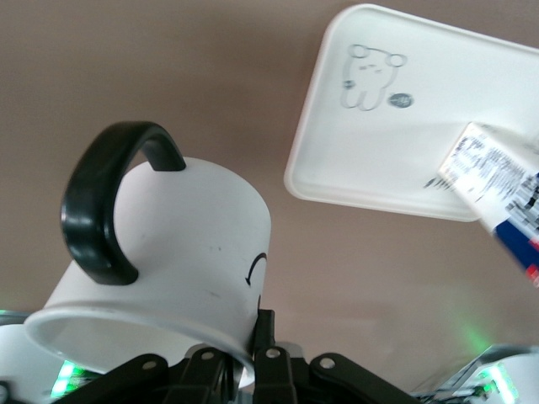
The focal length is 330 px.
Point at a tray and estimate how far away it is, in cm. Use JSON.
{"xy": [401, 80], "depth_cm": 34.0}
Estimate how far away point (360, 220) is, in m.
0.461
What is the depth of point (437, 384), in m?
0.851
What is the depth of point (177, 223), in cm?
12.8
